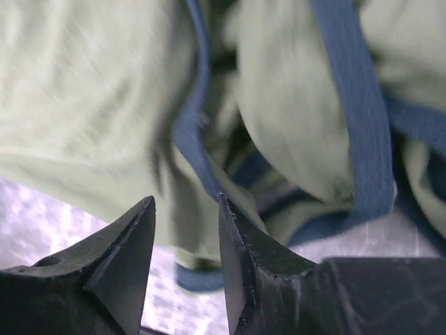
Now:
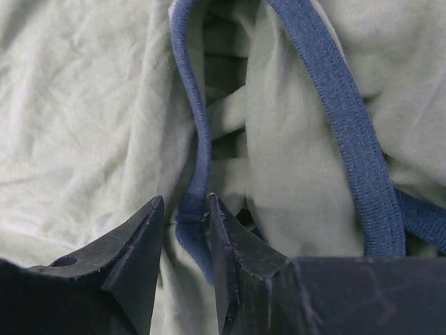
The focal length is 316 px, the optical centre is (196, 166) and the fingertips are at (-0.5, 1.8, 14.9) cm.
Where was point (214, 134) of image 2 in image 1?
[214, 52]
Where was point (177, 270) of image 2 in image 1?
[177, 177]
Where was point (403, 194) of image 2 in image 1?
[391, 98]
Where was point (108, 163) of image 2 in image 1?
[122, 87]
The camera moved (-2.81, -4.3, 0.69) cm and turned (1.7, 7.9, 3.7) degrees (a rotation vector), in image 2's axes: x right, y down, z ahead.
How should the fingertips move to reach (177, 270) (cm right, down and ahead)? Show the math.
Match in image 1: (177, 177)
Lens distortion: small
Without the rotation = (177, 177) rotated by (-1.7, -7.9, -3.7) degrees = (134, 189)
Parallax in y = 189 - 270 = -81 px
Pixels from centre = 189 - 166 = 23 px
Depth = (focal length × move down - pixels from centre × move ahead) / parallax = (316 × (-4.3) - 23 × 0.69) / (-81) = (-1358.8 - 15.87) / (-81) = -1374.67 / (-81) = 17.0 cm
Right of the camera = (x - centre x) × depth / focal length = (177 - 196) × 17.0 / 316 = -1.0 cm
Down from the camera = (y - centre y) × depth / focal length = (270 - 166) × 17.0 / 316 = 5.6 cm
Offset = (right, down, depth) - fingertips = (-1.0, 5.6, 17.0) - (-0.5, 1.8, 14.9) = (-0.5, 3.8, 2.1) cm
Between the fingers? no
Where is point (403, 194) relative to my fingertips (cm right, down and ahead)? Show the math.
Match in image 1: (391, 98)
Lens distortion: small
Without the rotation = (391, 98) rotated by (-1.7, -7.9, -3.7) degrees = (330, 102)
Parallax in y = 102 - 194 = -92 px
Pixels from centre = 102 - 166 = -64 px
Depth = (focal length × move down - pixels from centre × move ahead) / parallax = (316 × (-4.3) - (-64) × 0.69) / (-92) = (-1358.8 - (-44.16)) / (-92) = -1314.64 / (-92) = 14.3 cm
Right of the camera = (x - centre x) × depth / focal length = (403 - 196) × 14.3 / 316 = 9.4 cm
Down from the camera = (y - centre y) × depth / focal length = (194 - 166) × 14.3 / 316 = 1.3 cm
Offset = (right, down, depth) - fingertips = (9.4, 1.3, 14.3) - (-0.5, 1.8, 14.9) = (9.9, -0.5, -0.6) cm
Between the fingers? no
